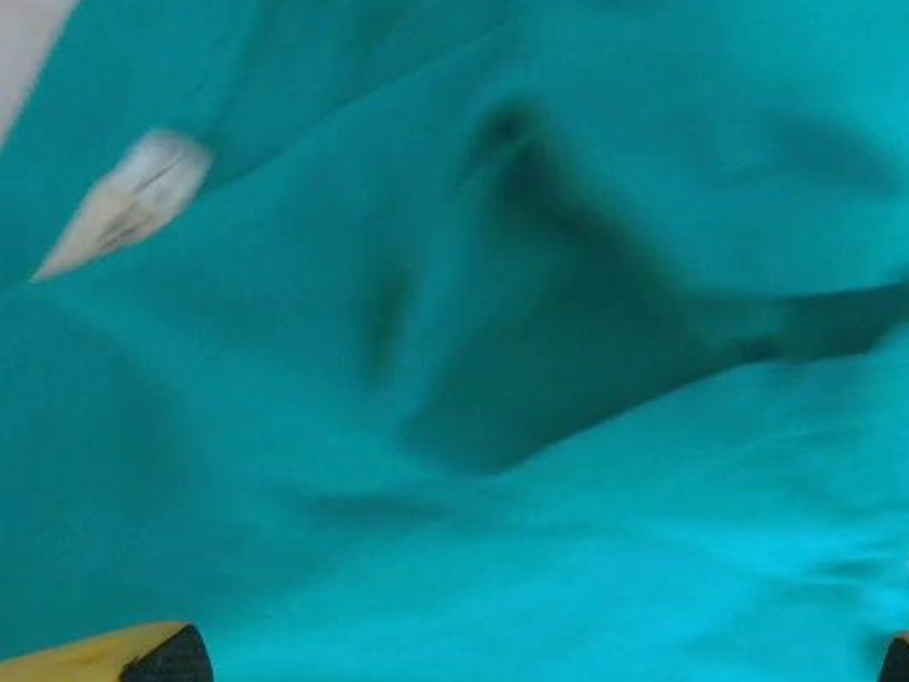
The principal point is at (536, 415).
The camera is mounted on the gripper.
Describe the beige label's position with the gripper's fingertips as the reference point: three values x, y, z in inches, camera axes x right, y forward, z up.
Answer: (-2.6, 0.7, 2.8)
